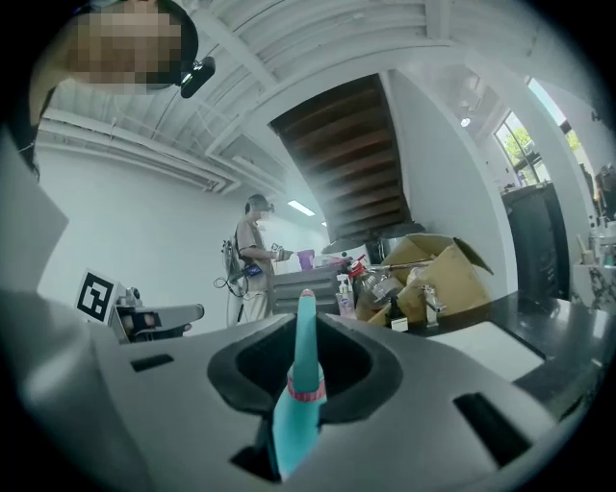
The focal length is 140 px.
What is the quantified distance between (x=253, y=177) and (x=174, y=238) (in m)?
1.303

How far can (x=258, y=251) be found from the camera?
1080mm

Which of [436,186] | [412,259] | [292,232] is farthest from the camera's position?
[292,232]

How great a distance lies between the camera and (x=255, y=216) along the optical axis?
3.993ft

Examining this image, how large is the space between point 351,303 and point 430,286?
30.7 centimetres

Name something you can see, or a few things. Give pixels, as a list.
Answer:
- spray bottle (297, 403)

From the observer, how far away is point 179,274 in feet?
4.328

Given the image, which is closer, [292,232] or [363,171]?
[363,171]

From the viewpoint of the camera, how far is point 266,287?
3.545 ft

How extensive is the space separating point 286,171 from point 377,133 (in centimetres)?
144.6

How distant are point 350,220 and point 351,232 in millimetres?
236

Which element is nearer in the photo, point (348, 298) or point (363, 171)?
point (348, 298)

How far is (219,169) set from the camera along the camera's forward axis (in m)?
1.541

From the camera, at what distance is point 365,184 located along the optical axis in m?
1.782

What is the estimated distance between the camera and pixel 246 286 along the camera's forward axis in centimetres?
107.8

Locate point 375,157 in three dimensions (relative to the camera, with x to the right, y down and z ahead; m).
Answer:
(0.819, -1.063, 1.519)

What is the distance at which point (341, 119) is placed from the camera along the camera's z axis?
49.85 inches

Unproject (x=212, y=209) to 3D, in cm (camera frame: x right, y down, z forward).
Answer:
(-139.0, -49.8, 185.0)
